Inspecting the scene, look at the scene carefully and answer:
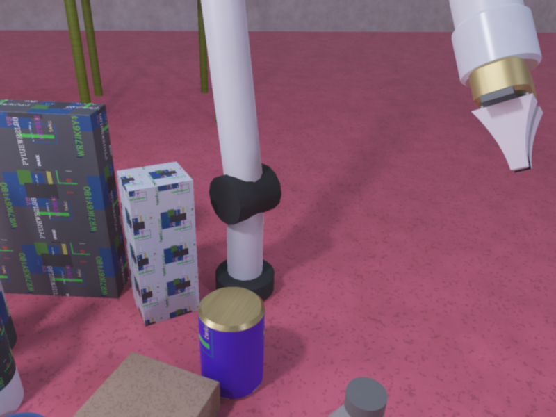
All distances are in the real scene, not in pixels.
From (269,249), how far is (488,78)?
53.1 centimetres

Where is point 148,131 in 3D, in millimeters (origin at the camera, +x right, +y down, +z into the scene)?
(-377, -225, 1351)

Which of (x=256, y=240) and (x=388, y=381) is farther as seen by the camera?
(x=256, y=240)

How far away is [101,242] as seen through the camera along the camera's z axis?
637 mm

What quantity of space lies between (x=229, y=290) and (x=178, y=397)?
12.4 centimetres

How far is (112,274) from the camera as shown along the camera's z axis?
0.66m

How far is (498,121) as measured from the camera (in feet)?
1.13

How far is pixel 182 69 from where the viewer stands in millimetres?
2130

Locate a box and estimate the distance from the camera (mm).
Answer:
(160,240), 586 mm

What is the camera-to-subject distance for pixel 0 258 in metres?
0.66

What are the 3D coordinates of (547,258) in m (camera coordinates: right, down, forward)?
(0.476, 0.089, 0.822)

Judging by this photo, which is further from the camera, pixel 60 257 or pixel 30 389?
pixel 60 257

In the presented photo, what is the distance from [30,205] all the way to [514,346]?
67.3 cm

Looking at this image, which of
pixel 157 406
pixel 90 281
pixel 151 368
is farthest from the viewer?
pixel 90 281

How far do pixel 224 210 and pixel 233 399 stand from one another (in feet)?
0.77

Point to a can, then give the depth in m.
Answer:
(232, 340), 0.486 m

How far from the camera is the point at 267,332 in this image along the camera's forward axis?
0.63 m

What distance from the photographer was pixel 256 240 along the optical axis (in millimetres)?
651

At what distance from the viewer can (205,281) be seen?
0.73 metres
